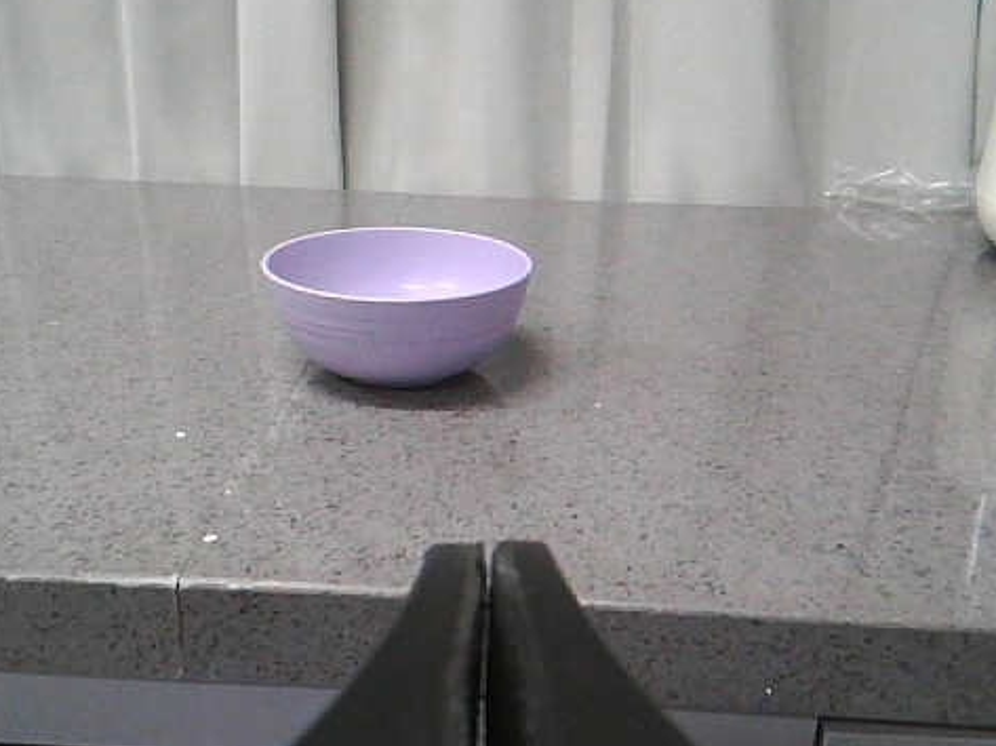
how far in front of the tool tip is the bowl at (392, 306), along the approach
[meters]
0.334 metres

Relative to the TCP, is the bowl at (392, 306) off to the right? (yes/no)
no

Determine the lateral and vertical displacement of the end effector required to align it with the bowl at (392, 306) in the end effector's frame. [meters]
0.039 metres left, 0.071 metres down

